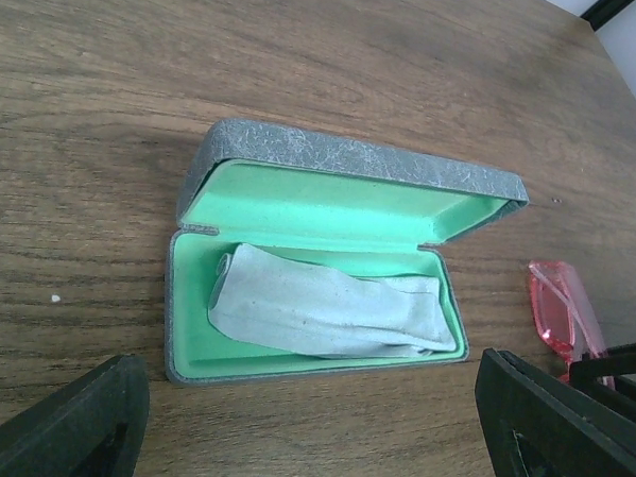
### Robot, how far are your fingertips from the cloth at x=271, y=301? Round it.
roughly 10 centimeters

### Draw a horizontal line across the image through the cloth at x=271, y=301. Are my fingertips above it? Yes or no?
No.

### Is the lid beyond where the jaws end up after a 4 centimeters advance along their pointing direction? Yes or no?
Yes

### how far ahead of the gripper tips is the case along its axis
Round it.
I'd say 13 centimeters.

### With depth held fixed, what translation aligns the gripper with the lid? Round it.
You'd go 2 centimeters left and 1 centimeter up.

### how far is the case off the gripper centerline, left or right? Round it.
3 centimeters right, more or less.

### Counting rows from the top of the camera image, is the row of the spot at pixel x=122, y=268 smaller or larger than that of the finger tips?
The row number is smaller for the spot at pixel x=122, y=268.

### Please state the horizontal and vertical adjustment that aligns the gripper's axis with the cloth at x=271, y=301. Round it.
You'd move 2 centimeters left and 4 centimeters down.

